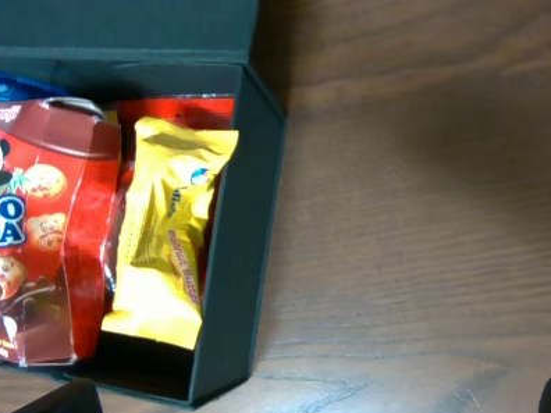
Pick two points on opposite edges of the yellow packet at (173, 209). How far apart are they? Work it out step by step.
Real span ≈ 11.4 cm
Opposite edges: (151, 338), (187, 129)
Span in pixels = sqrt((187 - 151)^2 + (338 - 129)^2) = 212 px
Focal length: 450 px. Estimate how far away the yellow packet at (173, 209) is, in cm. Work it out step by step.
Distance from the camera = focal length * real span / span in pixels = 450 * 11.4 / 212 = 24.2 cm
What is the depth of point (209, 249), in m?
0.242
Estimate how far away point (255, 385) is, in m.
0.298
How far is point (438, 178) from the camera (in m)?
0.286
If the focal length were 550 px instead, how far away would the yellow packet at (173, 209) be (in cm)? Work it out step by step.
Distance from the camera = focal length * real span / span in pixels = 550 * 11.4 / 212 = 29.6 cm
